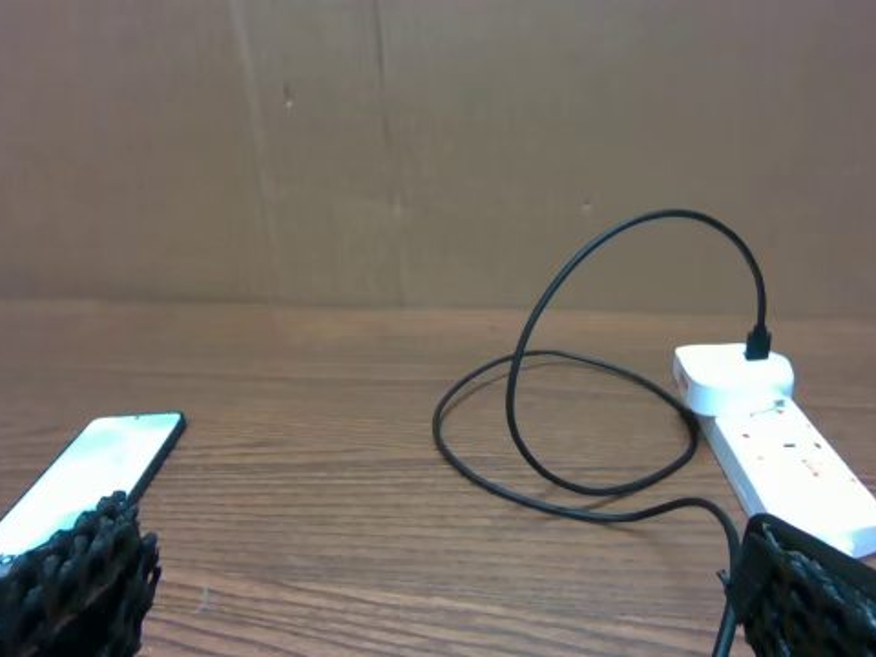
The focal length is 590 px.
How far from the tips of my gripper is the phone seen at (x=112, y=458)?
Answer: 40.2 centimetres
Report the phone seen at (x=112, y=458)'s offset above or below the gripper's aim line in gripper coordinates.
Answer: down by 18.5 centimetres
